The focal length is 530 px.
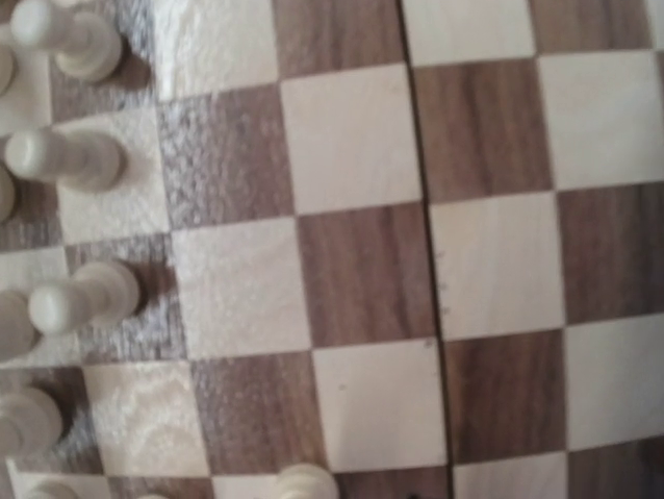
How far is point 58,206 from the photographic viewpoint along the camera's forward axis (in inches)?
4.87

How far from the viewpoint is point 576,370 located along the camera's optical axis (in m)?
0.114

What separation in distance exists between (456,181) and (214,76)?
6.0 cm

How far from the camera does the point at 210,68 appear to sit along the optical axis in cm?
11.8

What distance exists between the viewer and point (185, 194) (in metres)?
0.120

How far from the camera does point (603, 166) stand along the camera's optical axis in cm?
11.1

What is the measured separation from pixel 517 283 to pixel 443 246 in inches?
0.74

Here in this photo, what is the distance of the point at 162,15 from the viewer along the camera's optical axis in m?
0.118

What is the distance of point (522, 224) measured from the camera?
11.3cm

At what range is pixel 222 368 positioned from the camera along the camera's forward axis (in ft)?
0.400

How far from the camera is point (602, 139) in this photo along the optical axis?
111mm

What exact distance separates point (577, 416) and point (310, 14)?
0.111 m

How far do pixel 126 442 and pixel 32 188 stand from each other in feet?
0.227

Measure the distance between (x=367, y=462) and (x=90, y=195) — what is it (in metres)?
0.093

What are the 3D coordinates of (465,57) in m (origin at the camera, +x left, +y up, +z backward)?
(-0.030, 0.042, -0.112)

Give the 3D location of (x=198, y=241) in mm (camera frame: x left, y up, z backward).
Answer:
(31, 2, -121)

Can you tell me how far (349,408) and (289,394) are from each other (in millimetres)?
14

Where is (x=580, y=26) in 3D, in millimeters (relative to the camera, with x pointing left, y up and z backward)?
(-57, 51, -109)
